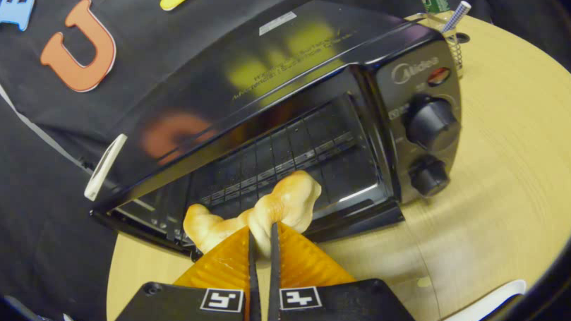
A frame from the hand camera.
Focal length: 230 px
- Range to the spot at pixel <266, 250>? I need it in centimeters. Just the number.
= 12.7
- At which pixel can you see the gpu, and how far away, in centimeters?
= Not found.
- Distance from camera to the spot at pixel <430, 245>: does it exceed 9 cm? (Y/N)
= Y.
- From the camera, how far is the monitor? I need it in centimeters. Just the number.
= Can't see any monitor.
